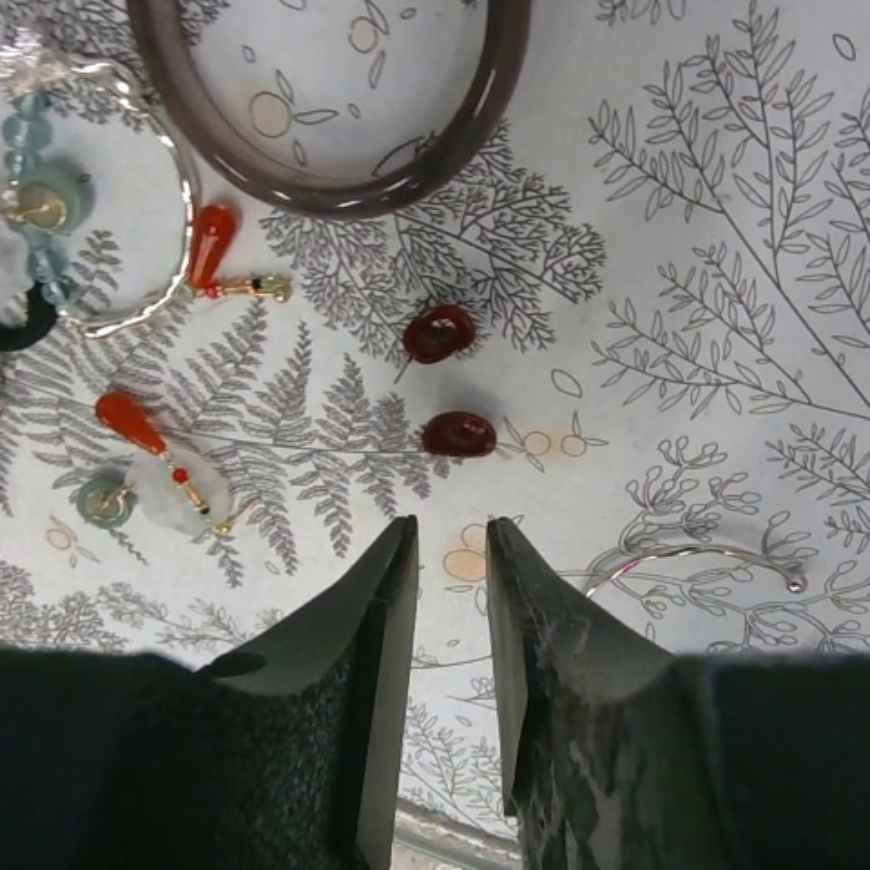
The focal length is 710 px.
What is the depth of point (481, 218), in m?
0.153
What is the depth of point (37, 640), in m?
0.238
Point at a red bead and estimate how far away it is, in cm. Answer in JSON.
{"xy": [218, 222], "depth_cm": 15.6}
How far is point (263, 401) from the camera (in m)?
0.182
